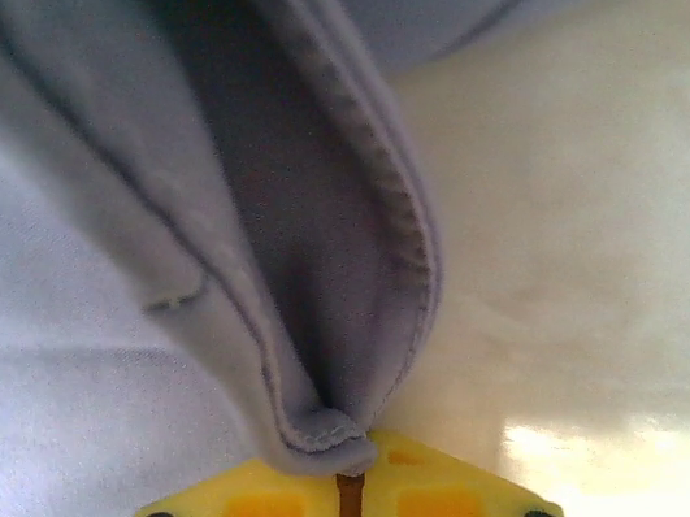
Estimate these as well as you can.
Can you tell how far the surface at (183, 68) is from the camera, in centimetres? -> 7.1cm from the camera.
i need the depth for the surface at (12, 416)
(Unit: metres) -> Looks like 0.098m.
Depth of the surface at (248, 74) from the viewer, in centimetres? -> Roughly 7.2cm.
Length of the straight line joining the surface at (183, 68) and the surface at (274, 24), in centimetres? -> approx 1.4cm
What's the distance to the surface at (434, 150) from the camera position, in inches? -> Somewhere near 3.1in.
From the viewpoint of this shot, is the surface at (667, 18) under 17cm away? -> Yes.
